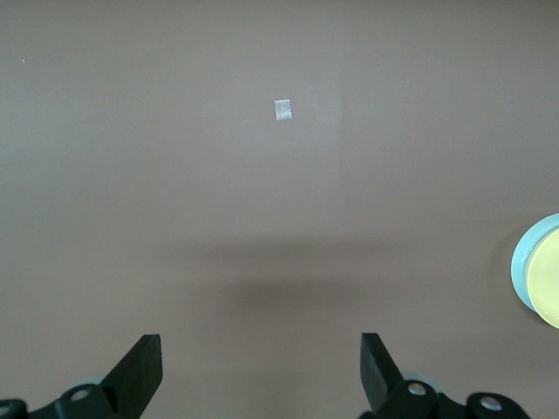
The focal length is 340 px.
[request] Please report the distance between the lens and the point at column 327, row 228. I need it in centimetres. No need to be exact. Number only.
[reply] 56
[request] Please report the distance between the lens and the point at column 289, row 396. I need it in centimetres. No need to be exact. Number only.
[reply] 60
[request] Please report the distance between the lens and the point at column 339, row 85. I need it in centimetres. No need to be exact. Number only.
[reply] 53
[request] Please report the distance between the lens and the point at column 364, row 325. I need it in centimetres. No need to be exact. Number only.
[reply] 58
[request] Please report the distance between the lens and the point at column 12, row 250. I need it in centimetres. No need to be exact. Number only.
[reply] 58
